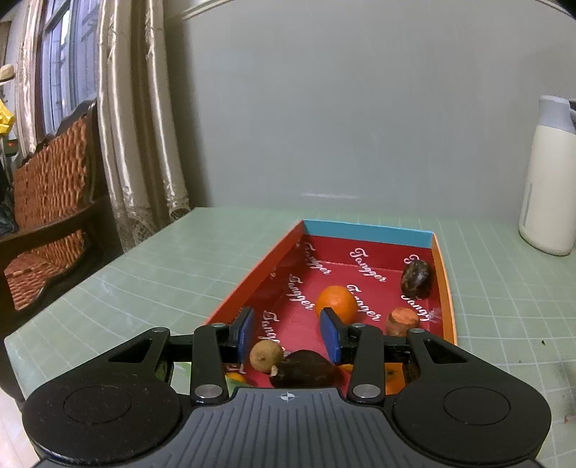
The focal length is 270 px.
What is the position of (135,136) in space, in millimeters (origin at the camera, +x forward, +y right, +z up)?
(530, -366, 268)

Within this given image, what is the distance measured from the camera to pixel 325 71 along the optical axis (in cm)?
44.4

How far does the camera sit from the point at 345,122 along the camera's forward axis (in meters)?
0.479

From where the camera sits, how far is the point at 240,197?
0.648 metres

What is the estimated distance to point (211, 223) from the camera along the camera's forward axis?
52.1 centimetres

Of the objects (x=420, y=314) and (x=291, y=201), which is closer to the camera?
(x=420, y=314)

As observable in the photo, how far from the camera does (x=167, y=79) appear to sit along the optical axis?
512 mm

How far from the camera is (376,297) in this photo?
0.907ft

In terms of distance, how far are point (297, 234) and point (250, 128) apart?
35.9 cm

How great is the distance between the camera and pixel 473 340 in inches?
7.88

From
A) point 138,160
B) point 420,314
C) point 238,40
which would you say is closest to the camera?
point 420,314

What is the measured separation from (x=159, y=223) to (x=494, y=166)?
782 mm

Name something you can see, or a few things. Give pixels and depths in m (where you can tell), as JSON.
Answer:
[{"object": "orange", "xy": [337, 302]}, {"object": "dark fruit", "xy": [301, 369], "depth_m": 0.164}, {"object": "red box", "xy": [252, 284], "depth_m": 0.235}, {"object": "kiwi", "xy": [266, 355], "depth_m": 0.190}]

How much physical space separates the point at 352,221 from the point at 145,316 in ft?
1.240

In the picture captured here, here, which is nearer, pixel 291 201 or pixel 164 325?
pixel 164 325

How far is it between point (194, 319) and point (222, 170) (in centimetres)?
45.9

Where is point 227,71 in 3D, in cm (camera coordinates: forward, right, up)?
(51.3, -14.0, 40.9)

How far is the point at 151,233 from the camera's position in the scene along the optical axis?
0.614 m
